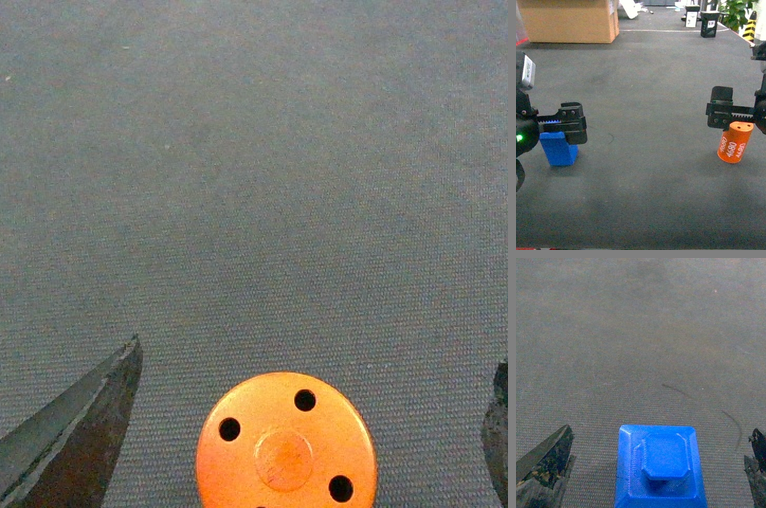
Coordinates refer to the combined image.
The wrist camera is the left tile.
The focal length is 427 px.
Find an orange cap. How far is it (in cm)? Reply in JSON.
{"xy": [285, 446], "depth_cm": 10.8}
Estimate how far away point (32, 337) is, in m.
0.221
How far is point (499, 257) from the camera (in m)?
0.229
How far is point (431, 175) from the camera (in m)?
0.268
